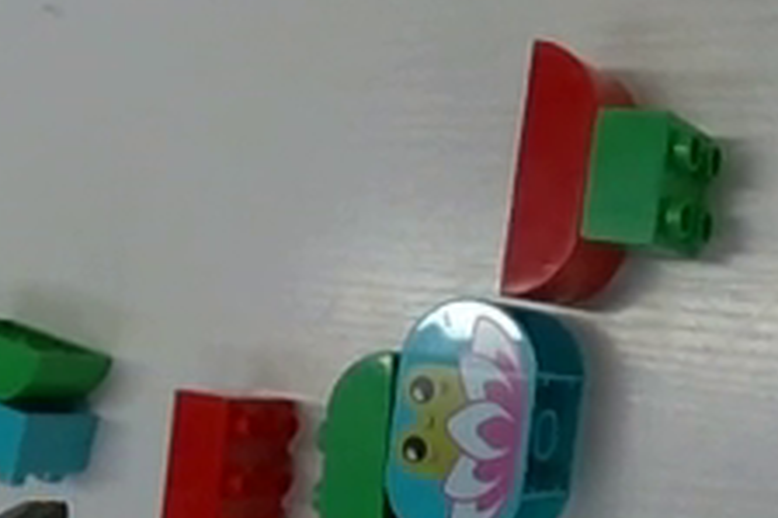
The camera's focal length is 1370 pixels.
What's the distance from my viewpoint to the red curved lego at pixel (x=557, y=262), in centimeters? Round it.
33
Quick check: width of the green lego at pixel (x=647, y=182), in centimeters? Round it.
3
